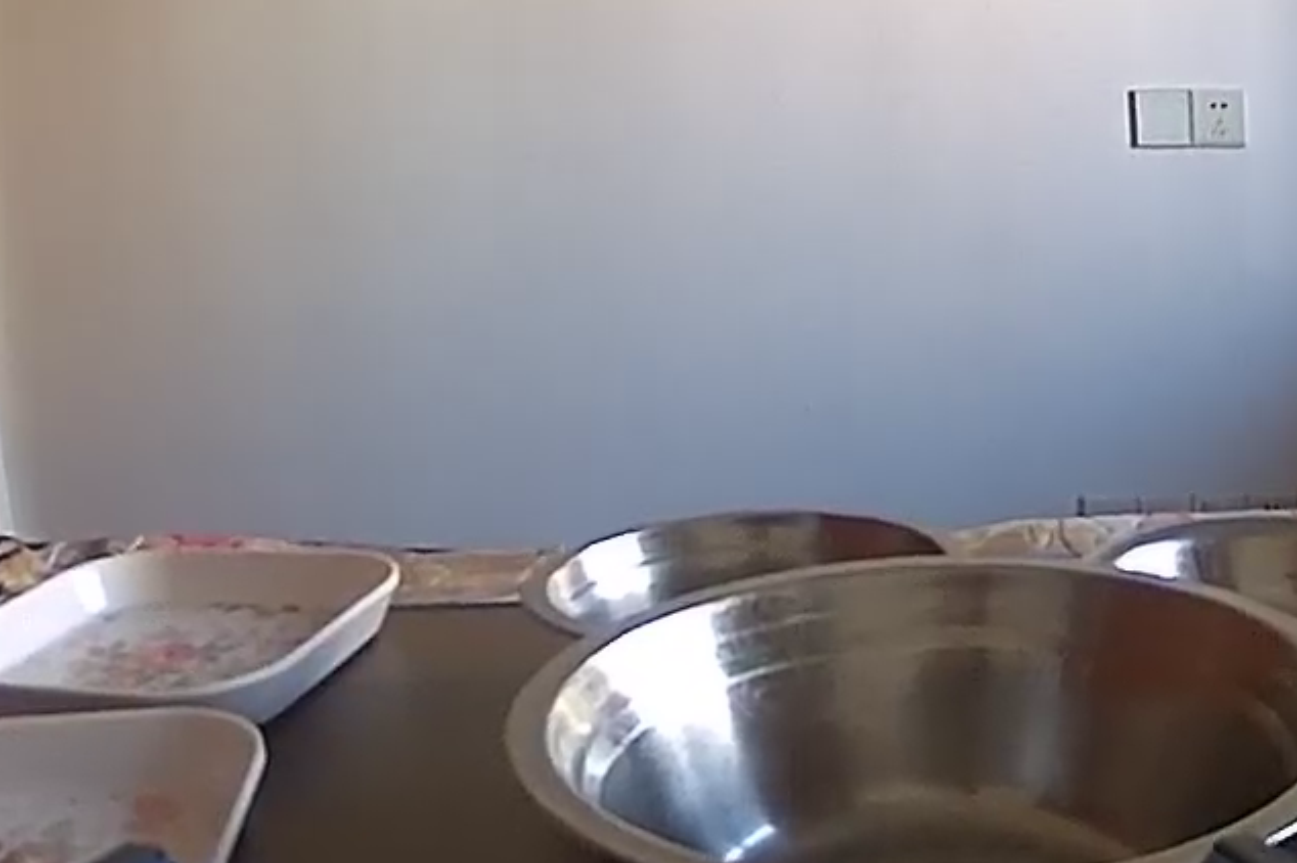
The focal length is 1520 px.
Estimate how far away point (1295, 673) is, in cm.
29.1
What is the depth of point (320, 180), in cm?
219.1
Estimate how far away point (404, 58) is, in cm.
213.4
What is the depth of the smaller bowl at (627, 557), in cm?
46.7
